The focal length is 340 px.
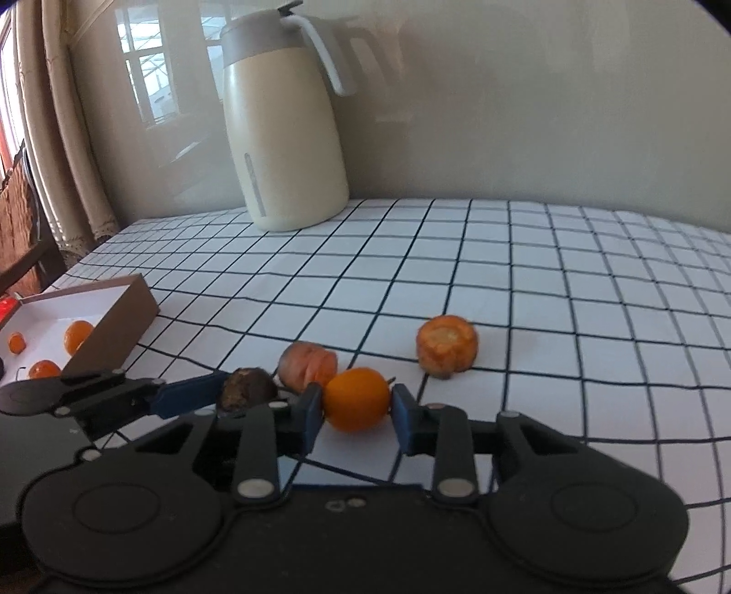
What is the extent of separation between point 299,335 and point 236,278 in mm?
127

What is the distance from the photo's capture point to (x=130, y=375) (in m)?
0.23

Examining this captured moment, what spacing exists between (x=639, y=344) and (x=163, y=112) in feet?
2.40

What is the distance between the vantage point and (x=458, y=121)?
34.5 cm

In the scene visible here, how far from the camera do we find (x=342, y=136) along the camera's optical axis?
0.41 meters

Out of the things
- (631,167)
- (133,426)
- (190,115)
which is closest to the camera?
(133,426)

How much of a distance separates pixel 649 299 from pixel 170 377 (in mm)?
379

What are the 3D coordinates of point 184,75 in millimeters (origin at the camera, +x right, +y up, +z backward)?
(-288, 394, -412)

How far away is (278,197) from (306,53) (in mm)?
175

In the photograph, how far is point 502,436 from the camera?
0.257 feet

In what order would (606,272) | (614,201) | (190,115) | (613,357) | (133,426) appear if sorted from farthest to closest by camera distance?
1. (190,115)
2. (614,201)
3. (606,272)
4. (133,426)
5. (613,357)

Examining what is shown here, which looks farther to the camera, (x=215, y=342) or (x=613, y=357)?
(x=215, y=342)

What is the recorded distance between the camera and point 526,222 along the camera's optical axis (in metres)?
0.32

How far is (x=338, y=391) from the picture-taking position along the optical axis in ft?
0.43

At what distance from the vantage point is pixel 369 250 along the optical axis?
1.054 ft

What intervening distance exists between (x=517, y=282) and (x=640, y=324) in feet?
0.35

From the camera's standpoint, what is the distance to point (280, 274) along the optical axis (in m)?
0.32

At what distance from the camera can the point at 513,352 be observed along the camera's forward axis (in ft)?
0.63

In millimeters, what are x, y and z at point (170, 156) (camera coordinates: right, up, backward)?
(-353, 293, -527)

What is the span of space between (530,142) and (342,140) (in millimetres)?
239

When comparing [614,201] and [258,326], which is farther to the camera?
[614,201]

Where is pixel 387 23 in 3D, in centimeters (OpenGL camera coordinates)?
(3.6, 33.7, -29.3)

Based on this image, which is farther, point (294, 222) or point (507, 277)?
point (294, 222)
